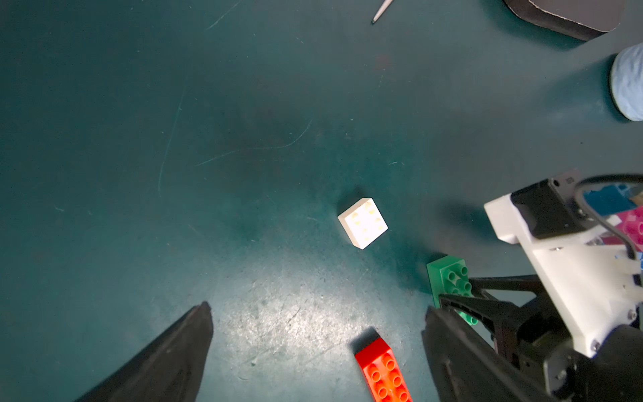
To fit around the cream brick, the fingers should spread 3 cm.
